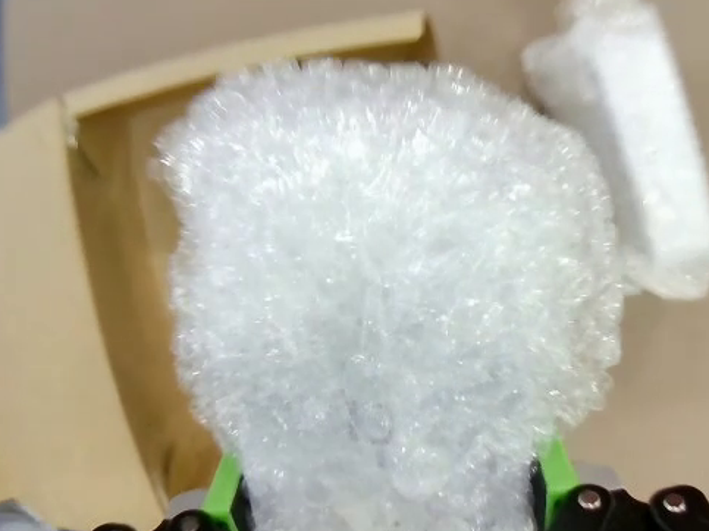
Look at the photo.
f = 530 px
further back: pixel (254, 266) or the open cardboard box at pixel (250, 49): The open cardboard box at pixel (250, 49)
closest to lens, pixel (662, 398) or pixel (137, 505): Pixel (137, 505)
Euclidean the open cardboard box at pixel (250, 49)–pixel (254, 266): 15.9 centimeters
